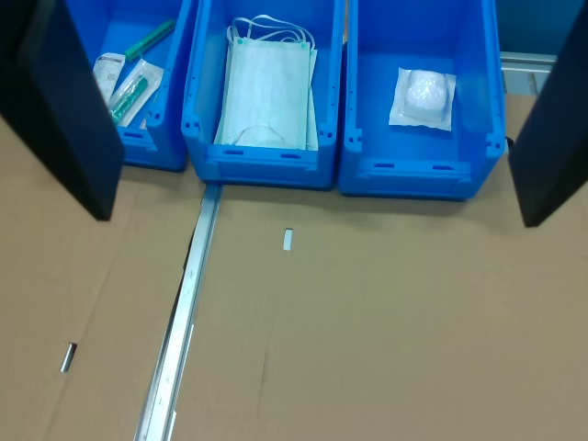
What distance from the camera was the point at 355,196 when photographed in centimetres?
63.2

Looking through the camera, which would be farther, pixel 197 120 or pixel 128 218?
pixel 128 218

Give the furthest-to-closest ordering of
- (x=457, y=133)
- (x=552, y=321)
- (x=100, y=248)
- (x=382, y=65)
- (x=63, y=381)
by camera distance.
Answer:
1. (x=382, y=65)
2. (x=457, y=133)
3. (x=100, y=248)
4. (x=552, y=321)
5. (x=63, y=381)

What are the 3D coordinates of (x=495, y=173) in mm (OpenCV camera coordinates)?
(227, -53, 652)

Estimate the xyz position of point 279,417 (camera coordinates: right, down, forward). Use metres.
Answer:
(-0.015, 0.174, 0.498)

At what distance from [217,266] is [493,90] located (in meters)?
0.322

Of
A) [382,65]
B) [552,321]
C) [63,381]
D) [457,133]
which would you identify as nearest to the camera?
[63,381]

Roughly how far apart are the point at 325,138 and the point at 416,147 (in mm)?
160

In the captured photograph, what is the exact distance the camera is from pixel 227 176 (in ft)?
2.023

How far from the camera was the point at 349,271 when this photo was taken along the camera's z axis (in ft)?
1.901

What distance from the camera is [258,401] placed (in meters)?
0.506

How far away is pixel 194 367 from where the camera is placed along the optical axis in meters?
0.522

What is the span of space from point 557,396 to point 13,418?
478 mm

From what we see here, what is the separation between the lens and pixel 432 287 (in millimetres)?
571

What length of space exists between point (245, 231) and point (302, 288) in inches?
3.53

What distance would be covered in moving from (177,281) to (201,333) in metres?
0.062

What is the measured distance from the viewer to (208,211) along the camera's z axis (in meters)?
0.619

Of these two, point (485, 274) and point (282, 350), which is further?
point (485, 274)

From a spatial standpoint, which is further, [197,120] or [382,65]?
[382,65]

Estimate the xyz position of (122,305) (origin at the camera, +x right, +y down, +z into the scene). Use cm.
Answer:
(-16.9, 8.4, 55.6)

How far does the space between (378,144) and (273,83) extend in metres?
0.147

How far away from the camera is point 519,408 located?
505 mm

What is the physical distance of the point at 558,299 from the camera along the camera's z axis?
565mm
